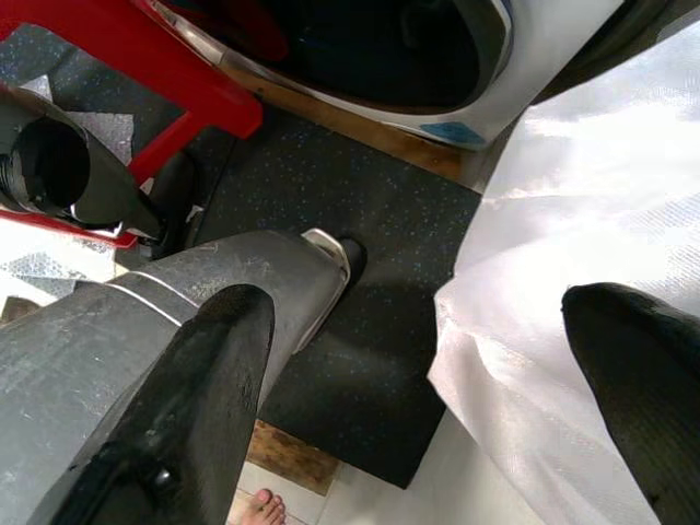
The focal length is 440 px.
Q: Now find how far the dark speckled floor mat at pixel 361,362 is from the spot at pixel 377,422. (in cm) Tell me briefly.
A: Just about 10.0 centimeters.
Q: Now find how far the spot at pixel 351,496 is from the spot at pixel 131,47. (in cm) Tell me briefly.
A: Just about 76.5 centimeters.
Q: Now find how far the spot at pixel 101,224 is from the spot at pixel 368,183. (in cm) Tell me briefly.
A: Just about 36.4 centimeters.
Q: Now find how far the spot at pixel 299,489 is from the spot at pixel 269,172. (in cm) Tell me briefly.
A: Just about 57.0 centimeters.
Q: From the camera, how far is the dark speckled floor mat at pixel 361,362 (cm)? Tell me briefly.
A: 69.2 centimeters, roughly.
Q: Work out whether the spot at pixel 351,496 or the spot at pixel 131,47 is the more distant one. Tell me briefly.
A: The spot at pixel 351,496 sits farther back.
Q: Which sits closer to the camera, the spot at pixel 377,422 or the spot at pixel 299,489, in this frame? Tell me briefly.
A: Closer: the spot at pixel 377,422
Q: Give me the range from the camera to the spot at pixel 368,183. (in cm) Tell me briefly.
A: Close to 67.4 centimeters.
